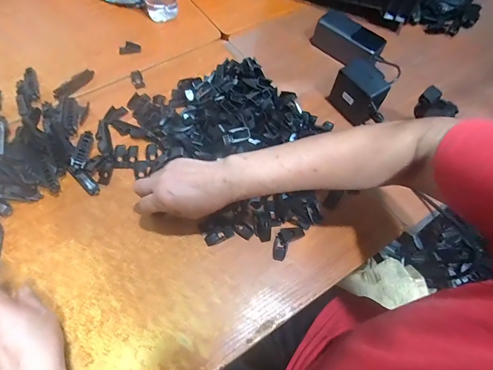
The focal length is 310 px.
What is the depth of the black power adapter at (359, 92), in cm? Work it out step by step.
Edges: (337, 74), (382, 120)
Actual span ≈ 10.7 cm
Apparent span = √((382 − 337)² + (120 − 74)²) = 64 px
Distance from the camera = focal length × actual span ÷ apparent span = 310 × 10.7 ÷ 64 = 51.8 cm
